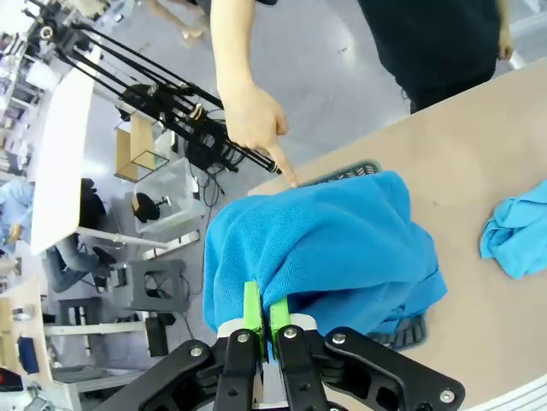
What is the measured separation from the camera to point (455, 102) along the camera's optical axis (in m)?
0.540

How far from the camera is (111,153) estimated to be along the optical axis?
8.628ft

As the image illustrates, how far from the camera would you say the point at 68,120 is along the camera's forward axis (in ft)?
4.499

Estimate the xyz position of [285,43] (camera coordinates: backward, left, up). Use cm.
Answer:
(-190.8, -8.2, 112.1)

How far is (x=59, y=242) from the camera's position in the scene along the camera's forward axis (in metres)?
1.821

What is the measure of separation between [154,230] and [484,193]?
198.2 centimetres

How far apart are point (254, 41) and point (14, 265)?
15.140 ft

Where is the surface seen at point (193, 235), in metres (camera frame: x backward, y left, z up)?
(-1.911, 0.503, -0.173)

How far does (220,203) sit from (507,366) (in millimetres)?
1706

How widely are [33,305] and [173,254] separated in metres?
0.991

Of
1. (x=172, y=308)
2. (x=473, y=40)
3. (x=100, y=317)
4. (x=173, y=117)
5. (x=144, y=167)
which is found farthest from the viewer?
(x=100, y=317)

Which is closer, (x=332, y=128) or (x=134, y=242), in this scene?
(x=332, y=128)

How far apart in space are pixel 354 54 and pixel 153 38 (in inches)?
89.70

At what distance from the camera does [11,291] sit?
1467mm

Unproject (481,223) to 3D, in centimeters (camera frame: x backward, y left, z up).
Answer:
(-47.9, -38.5, -3.0)

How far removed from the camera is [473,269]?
470 millimetres

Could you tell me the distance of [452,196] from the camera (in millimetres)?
515

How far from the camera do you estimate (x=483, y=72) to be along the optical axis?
24.56 inches

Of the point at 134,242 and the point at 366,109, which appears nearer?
the point at 366,109

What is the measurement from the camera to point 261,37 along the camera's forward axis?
2.027m

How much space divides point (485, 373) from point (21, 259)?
5182mm

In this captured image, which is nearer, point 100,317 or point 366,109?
point 366,109

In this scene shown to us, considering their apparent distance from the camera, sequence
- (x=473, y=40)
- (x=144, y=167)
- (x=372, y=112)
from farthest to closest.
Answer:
(x=144, y=167) → (x=372, y=112) → (x=473, y=40)
